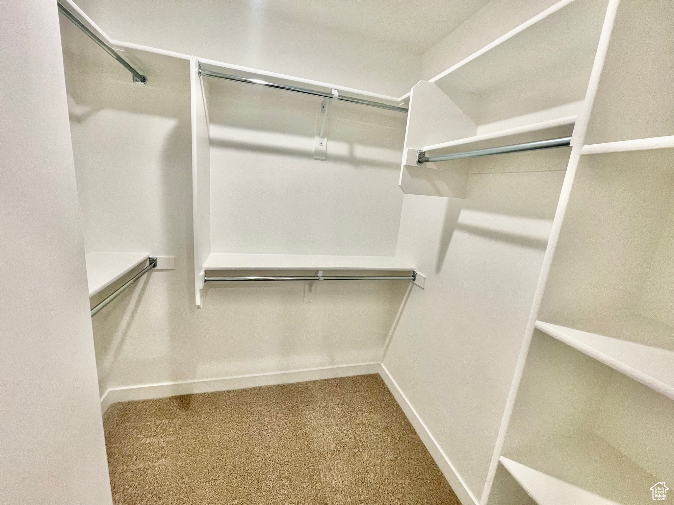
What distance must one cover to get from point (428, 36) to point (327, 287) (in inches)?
64.2

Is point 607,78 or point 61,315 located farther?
point 61,315

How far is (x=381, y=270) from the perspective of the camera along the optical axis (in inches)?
66.6

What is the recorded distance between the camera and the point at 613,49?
0.51 m

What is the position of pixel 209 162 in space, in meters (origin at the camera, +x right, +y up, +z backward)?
(-0.71, 0.50, -1.48)

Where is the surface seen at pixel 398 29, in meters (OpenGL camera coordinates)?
(0.34, 1.24, -1.46)

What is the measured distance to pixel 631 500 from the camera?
61 centimetres

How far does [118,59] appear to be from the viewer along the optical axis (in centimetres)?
112

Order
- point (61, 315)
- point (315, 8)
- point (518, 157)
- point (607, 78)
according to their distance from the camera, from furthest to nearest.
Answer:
point (315, 8) > point (518, 157) > point (61, 315) > point (607, 78)

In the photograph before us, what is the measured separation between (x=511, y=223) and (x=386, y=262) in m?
0.82

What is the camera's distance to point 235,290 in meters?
1.71

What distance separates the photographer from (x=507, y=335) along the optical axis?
110cm

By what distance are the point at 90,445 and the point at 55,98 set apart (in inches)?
39.5

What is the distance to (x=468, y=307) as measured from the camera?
51.2 inches

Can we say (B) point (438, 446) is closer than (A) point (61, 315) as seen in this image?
No

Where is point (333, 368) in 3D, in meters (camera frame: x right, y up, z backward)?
(-0.03, -0.89, -2.03)

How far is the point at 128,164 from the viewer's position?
140 cm

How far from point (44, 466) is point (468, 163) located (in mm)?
1759

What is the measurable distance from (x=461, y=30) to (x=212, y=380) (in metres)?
2.57

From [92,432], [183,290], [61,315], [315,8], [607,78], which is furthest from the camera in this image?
[183,290]

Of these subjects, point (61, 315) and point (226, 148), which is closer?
point (61, 315)

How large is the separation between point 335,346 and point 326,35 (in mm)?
2014

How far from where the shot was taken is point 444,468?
1.40 m
